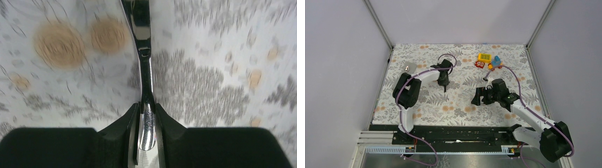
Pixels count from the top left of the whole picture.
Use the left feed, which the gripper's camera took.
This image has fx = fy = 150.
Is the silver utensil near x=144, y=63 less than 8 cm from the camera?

no

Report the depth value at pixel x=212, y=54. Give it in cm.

~13.3 cm

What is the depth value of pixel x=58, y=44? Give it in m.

~0.122 m

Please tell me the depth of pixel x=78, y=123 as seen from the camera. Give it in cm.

~15.7 cm

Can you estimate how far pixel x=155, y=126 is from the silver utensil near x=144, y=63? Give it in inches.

~2.6 in

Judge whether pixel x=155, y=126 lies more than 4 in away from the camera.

yes

